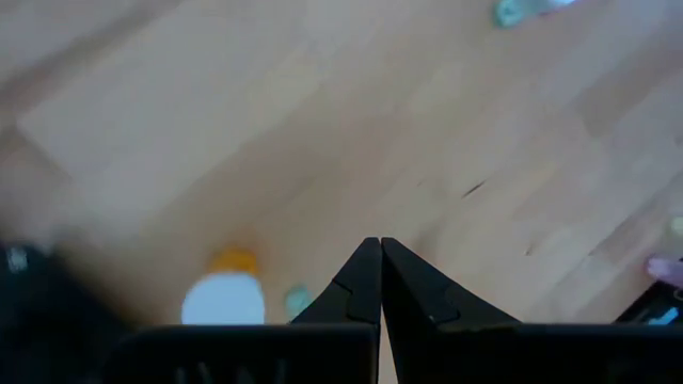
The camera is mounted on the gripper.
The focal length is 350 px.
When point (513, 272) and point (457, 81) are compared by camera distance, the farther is point (513, 272).
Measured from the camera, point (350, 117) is 26.4 centimeters away.
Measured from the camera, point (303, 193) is 26.5 centimeters away.
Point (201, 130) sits 24.0 centimeters from the camera.
